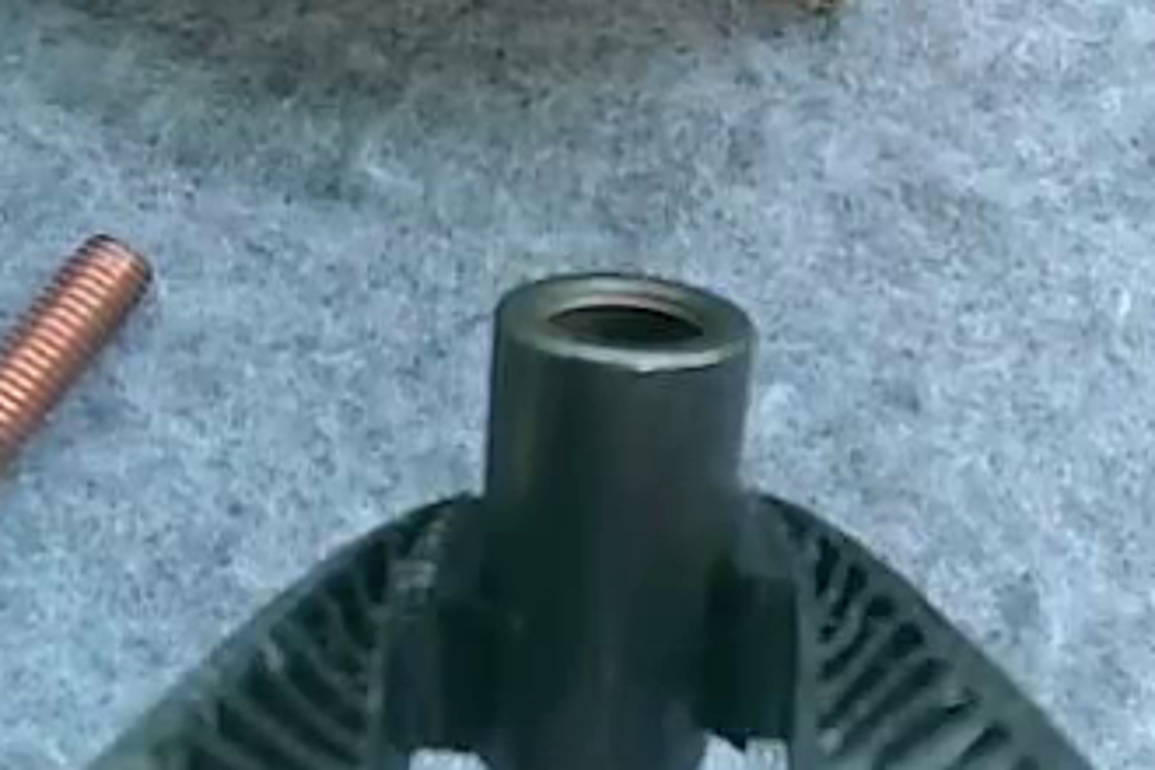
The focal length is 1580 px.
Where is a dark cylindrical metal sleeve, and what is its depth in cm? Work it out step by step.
Position in the image: (624, 372)
Opposite edges: (486, 530), (726, 551)
Apparent size = √((726 − 486)² + (551 − 530)²) = 241 px
True size ≈ 1.7 cm
Depth = focal length × true size / apparent size = 1580 × 1.7 / 241 = 11.1 cm
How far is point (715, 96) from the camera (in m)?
0.22
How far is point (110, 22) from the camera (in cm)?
21.9
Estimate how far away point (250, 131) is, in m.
0.21
